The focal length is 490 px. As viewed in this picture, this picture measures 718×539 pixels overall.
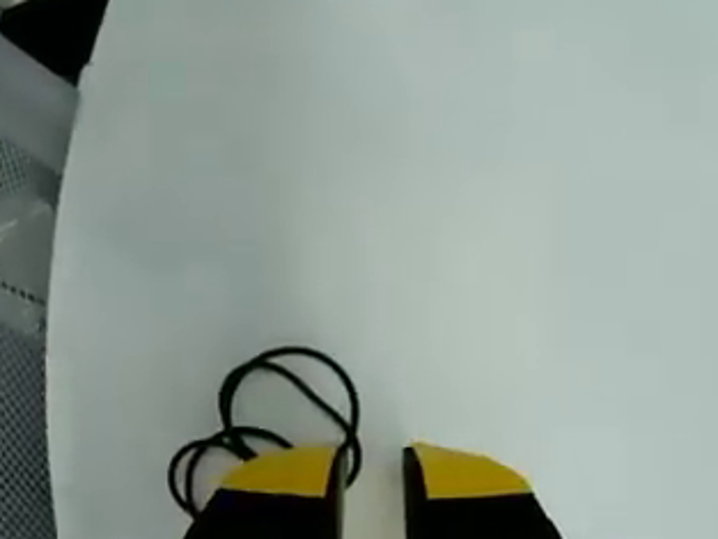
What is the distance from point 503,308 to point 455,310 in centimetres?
1.7

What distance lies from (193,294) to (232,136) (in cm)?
7.4

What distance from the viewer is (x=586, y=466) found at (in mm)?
136

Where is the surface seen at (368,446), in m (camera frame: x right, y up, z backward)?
(0.003, -0.056, -0.147)

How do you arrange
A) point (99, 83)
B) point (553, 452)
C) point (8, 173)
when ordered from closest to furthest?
point (553, 452)
point (8, 173)
point (99, 83)

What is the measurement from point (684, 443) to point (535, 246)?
3.67 inches

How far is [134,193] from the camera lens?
7.66 inches

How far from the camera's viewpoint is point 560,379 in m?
0.149

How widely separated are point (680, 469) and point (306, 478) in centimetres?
12.7

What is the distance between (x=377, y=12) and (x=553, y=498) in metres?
0.238

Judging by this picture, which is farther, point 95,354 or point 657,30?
point 657,30

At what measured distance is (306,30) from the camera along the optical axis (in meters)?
0.230

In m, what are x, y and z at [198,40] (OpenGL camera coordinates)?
(-0.090, 0.124, -0.235)

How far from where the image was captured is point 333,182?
18.8cm

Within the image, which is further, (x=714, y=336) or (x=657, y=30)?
(x=657, y=30)

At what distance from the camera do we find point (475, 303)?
163 millimetres

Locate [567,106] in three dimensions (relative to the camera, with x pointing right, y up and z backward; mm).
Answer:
(95, 72, -196)

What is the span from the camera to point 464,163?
7.37 inches

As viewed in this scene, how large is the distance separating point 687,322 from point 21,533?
274 millimetres

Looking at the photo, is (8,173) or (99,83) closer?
(8,173)

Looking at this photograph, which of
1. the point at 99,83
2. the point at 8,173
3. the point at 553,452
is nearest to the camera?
the point at 553,452

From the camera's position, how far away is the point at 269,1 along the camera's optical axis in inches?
9.64

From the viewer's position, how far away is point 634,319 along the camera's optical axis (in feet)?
0.506
